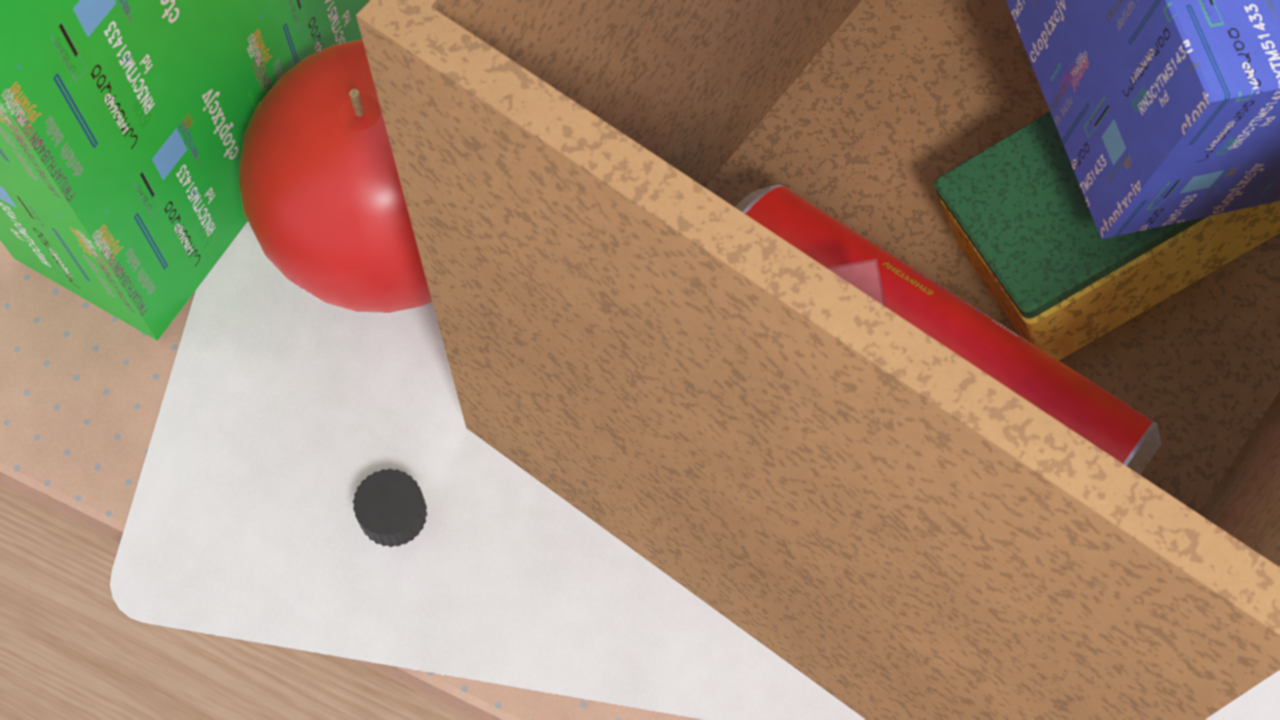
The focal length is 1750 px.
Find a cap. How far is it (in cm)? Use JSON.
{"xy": [390, 507], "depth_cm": 50.8}
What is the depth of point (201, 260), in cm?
54.0
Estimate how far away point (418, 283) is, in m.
0.501
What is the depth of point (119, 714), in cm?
144.6
